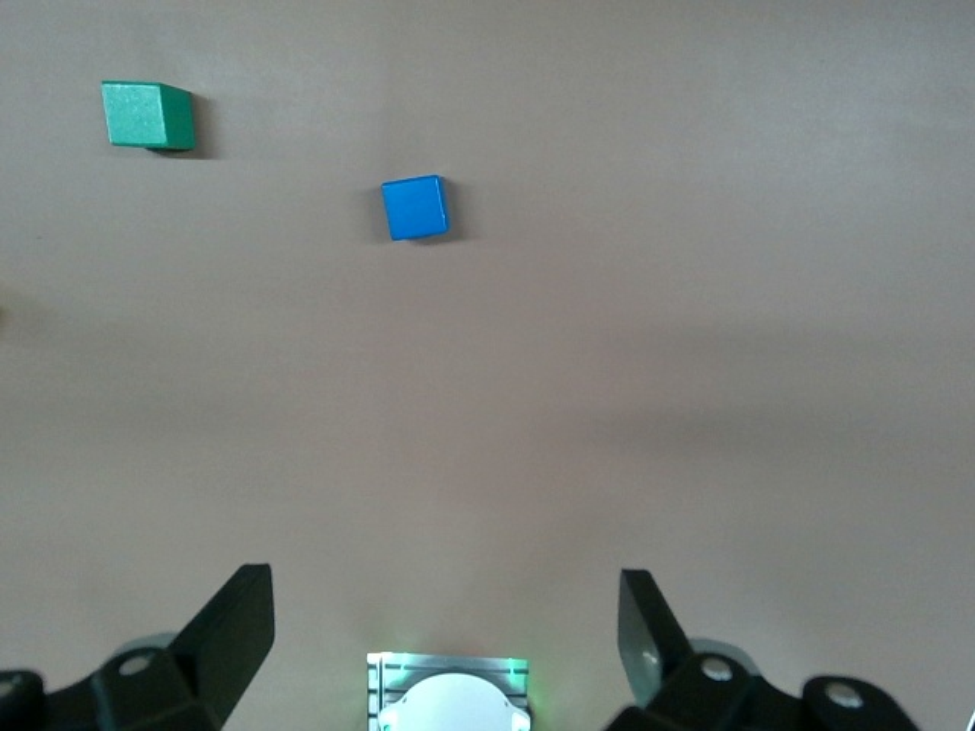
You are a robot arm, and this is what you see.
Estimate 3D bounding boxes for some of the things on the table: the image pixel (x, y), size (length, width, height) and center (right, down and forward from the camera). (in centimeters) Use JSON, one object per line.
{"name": "green cube", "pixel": [145, 114], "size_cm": [5.6, 5.0, 5.3], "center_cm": [-28.6, -21.4, 50.8]}

